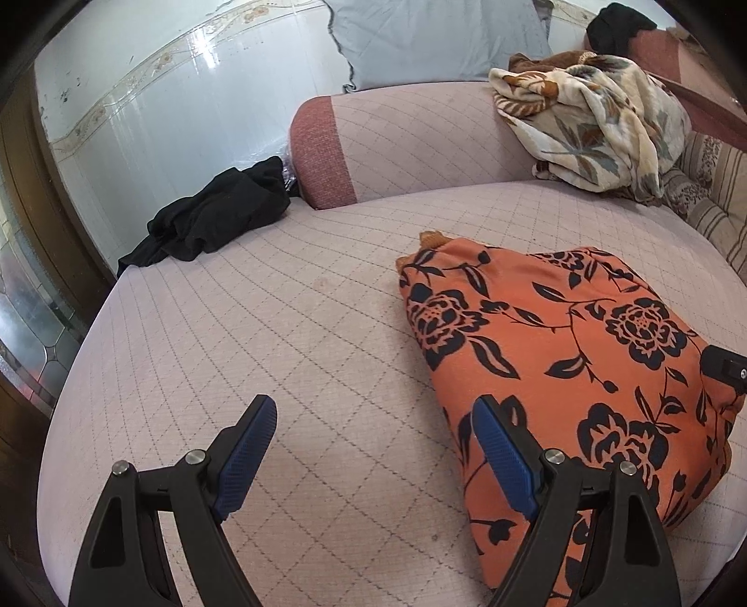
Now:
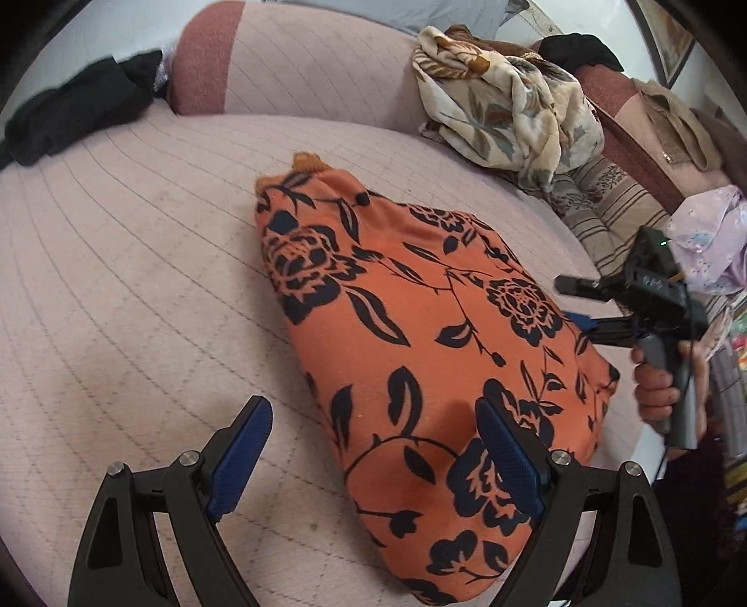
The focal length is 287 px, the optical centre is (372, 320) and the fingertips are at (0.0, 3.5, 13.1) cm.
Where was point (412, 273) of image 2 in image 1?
[533, 317]
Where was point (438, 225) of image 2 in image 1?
[560, 267]
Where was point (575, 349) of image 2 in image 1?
[700, 366]
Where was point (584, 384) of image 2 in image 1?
[705, 405]
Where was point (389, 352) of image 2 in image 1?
[501, 385]
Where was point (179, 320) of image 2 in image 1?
[345, 376]
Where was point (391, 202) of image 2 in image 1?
[519, 254]
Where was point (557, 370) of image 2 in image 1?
[678, 392]
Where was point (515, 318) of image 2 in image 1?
[634, 344]
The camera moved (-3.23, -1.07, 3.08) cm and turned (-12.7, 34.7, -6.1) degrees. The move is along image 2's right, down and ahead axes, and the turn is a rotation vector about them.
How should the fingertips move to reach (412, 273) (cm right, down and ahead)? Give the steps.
Same point in image 1: (533, 317)
Lens distortion: too large to triangulate
Depth ≈ 17.5 cm
Right of the camera = (x − centre x) × depth / focal length = (412 − 372) × 17.5 / 287 = 2.4 cm
Down from the camera = (y − centre y) × depth / focal length = (273 − 320) × 17.5 / 287 = -2.9 cm
Offset = (right, down, depth) − fingertips = (2.4, -2.9, 17.5) − (0.0, 3.5, 13.1) = (2.4, -6.4, 4.4) cm
Is that point where the fingertips would close? no
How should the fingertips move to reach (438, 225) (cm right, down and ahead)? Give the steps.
Same point in image 1: (560, 267)
Lens distortion: too large to triangulate
Depth ≈ 22.9 cm
Right of the camera ≈ 5.6 cm
Down from the camera ≈ -8.0 cm
Offset = (right, down, depth) − fingertips = (5.6, -8.0, 22.9) − (0.0, 3.5, 13.1) = (5.6, -11.5, 9.8) cm
Is that point where the fingertips would close? no
